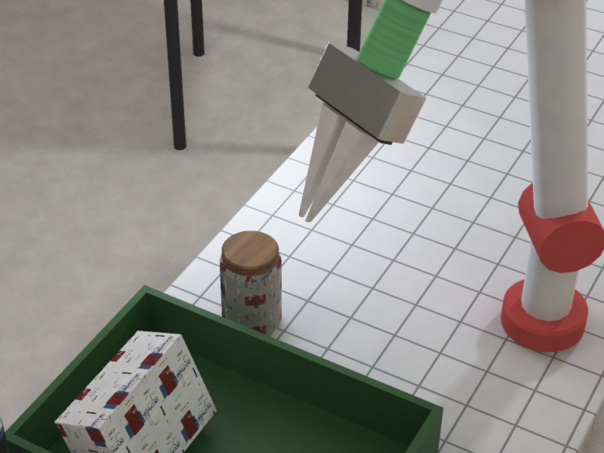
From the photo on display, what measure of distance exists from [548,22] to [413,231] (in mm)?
498

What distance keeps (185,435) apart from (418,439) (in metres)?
0.25

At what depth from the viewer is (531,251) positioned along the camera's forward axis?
1448 millimetres

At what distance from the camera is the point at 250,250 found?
1.45 meters

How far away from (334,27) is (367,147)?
1970mm

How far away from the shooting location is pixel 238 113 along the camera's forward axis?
2948 millimetres

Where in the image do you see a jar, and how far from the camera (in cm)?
[251, 281], 144.1 cm

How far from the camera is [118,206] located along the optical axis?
269.0cm

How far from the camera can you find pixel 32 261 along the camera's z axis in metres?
2.56

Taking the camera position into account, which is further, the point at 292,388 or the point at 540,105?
the point at 292,388

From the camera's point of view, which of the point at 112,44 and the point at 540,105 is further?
the point at 112,44

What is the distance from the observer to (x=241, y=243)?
1.46 metres

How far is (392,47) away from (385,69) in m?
0.02

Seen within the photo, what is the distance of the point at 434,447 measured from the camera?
1.36 m

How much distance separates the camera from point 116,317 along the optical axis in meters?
1.43

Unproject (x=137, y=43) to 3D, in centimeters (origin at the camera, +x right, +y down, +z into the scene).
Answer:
(-41.3, -45.8, 316.9)

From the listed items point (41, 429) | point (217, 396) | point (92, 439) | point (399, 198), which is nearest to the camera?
point (92, 439)

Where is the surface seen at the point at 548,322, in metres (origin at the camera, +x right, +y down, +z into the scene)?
(0.290, 0.113, 1.487)
